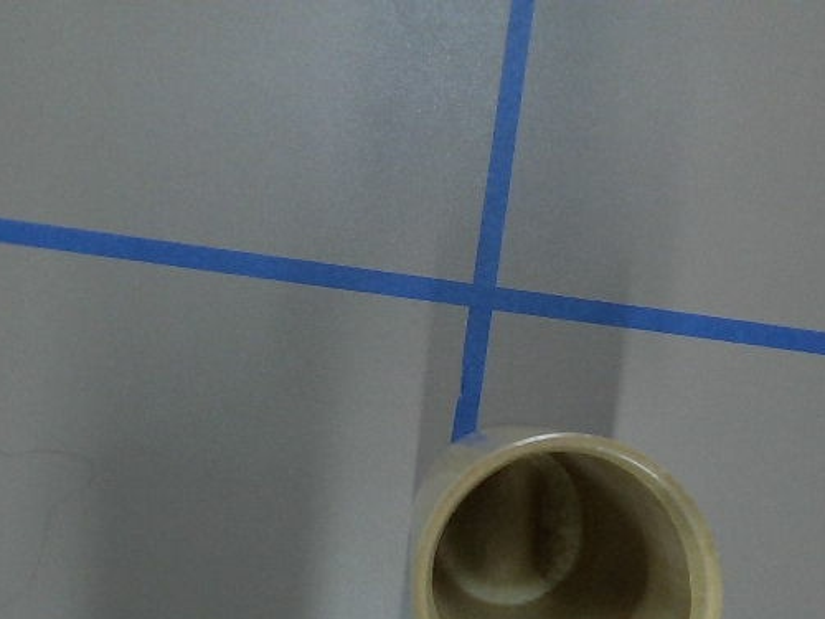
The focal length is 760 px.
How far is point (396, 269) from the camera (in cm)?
32.8
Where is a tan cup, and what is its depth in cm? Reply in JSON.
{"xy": [568, 595], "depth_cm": 30.3}
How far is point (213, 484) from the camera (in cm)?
32.3
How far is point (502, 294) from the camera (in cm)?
33.0
